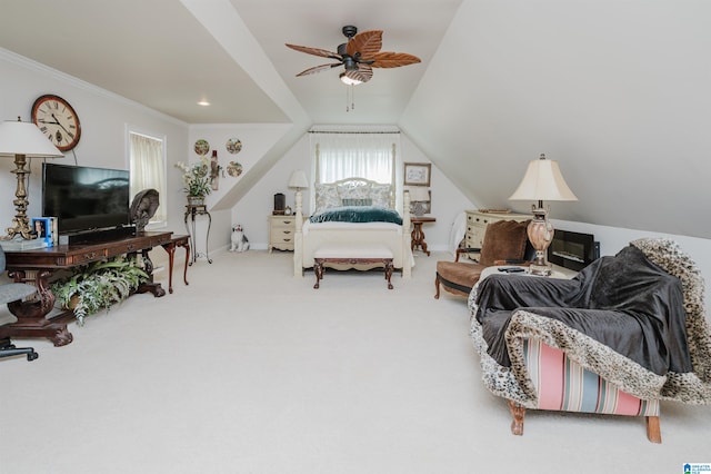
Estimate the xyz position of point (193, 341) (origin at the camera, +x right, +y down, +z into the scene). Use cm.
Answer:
(-118, 76, 290)

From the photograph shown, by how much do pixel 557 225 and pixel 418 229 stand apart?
9.41ft

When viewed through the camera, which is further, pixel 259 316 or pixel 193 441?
pixel 259 316

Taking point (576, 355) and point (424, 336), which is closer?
point (576, 355)

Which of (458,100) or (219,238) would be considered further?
(219,238)

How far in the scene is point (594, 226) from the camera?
3.77 meters

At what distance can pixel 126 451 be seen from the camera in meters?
1.65

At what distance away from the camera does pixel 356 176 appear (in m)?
7.55

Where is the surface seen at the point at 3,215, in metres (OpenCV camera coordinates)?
(-2.89, -0.18, 3.25)

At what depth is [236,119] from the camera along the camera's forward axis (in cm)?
612

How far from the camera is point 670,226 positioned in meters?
2.87

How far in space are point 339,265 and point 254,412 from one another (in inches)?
130

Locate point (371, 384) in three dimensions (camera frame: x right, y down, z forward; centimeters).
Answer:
(9, 84, 226)

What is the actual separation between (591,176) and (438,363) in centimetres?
197

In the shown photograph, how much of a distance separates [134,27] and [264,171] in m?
4.81

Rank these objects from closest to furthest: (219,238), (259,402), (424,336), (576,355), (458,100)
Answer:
(576,355)
(259,402)
(424,336)
(458,100)
(219,238)

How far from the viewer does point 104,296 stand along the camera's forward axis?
3344 millimetres

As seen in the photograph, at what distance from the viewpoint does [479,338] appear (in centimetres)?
217

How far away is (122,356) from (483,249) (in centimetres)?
330

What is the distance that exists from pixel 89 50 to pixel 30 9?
709 millimetres

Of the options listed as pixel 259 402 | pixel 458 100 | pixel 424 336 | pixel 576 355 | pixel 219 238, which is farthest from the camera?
pixel 219 238

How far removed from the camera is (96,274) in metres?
3.43

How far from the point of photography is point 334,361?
257cm
